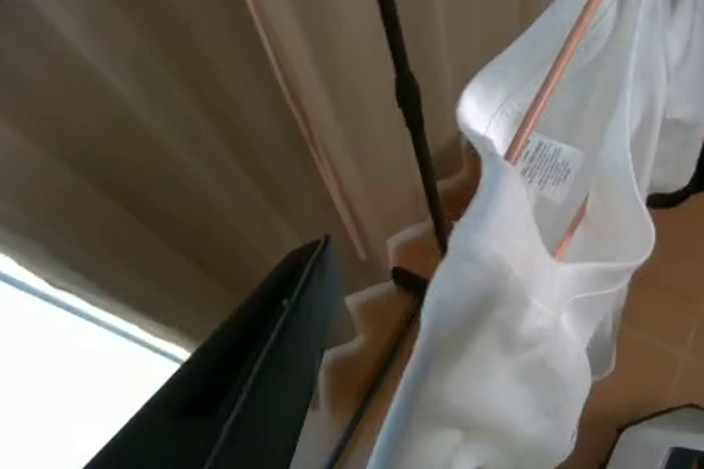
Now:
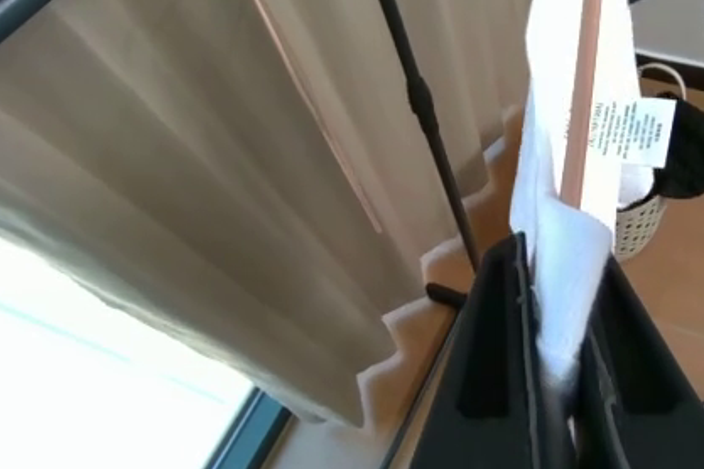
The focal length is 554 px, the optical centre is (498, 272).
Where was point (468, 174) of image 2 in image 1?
[445, 156]
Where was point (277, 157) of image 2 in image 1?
[248, 135]
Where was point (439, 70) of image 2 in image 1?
[425, 51]
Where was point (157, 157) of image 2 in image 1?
[117, 135]
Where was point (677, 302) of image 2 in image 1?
[642, 307]
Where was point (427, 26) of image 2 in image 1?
[417, 5]
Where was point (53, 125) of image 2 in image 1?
out of view
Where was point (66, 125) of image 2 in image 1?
[13, 97]
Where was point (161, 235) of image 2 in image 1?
[116, 216]
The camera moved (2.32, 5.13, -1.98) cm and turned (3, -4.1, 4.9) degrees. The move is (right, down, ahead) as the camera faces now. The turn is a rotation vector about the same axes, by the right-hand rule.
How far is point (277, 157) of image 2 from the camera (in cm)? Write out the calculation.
Match in image 1: (248, 135)
Lens distortion: small
Corrected for the turn = (248, 135) rotated by (-3, 4.1, -4.9) degrees = (288, 188)
Disparity in y = 188 − 157 = 31 px
Pixels from centre = 188 − 272 = -84 px
Depth = (focal length × move down − pixels from centre × move ahead) / disparity = (554 × 5.13 − (-84) × (-1.98)) / 31 = (2842.02 − 166.32) / 31 = 2675.7 / 31 = 86.3 cm
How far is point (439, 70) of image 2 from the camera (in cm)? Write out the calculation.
Match in image 1: (425, 51)
Lens distortion: small
Corrected for the turn = (425, 51) rotated by (-3, 4.1, -4.9) degrees = (449, 91)
Disparity in y = 91 − 70 = 21 px
Pixels from centre = 91 − 272 = -181 px
Depth = (focal length × move down − pixels from centre × move ahead) / disparity = (554 × 5.13 − (-181) × (-1.98)) / 21 = (2842.02 − 358.38) / 21 = 2483.64 / 21 = 118.3 cm
